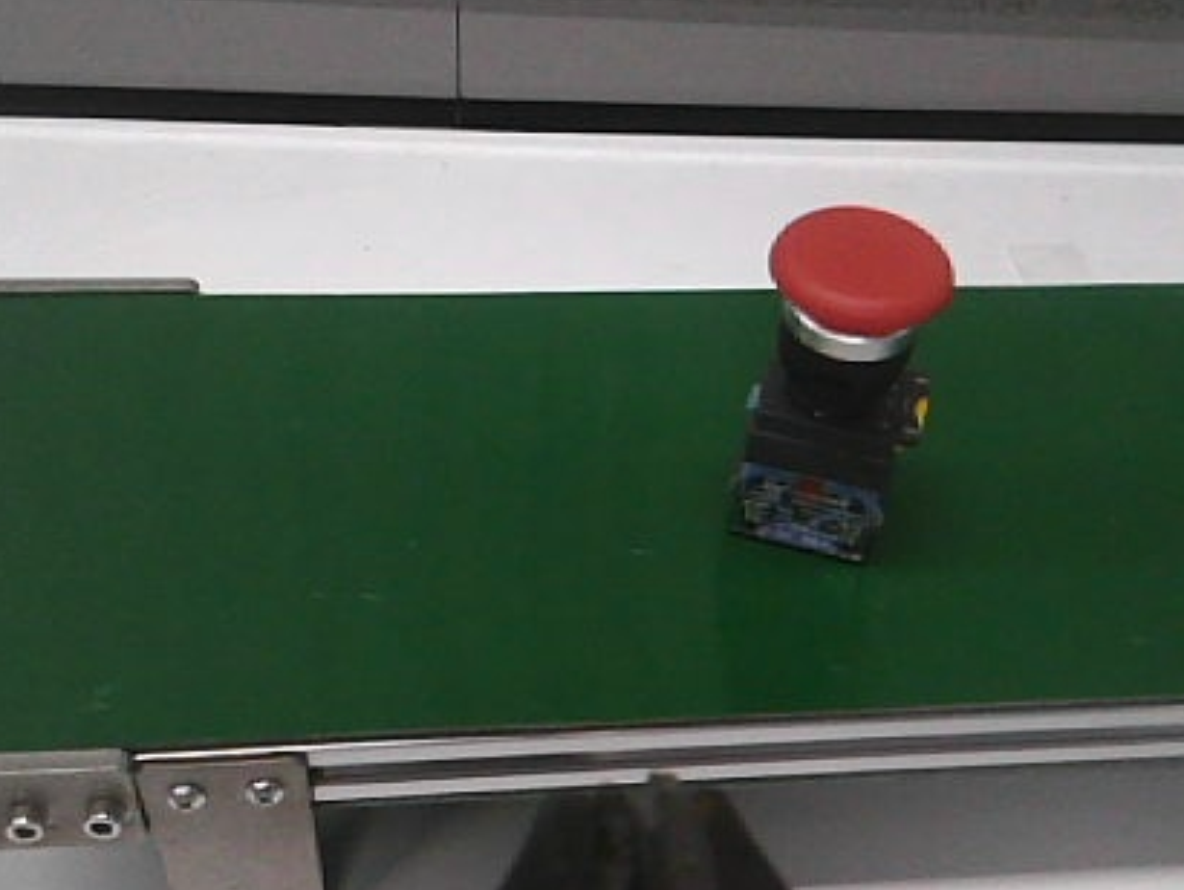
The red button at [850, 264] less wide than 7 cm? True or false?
true
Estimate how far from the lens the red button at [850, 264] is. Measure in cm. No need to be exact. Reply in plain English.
The camera is 28 cm from the red button at [850, 264].
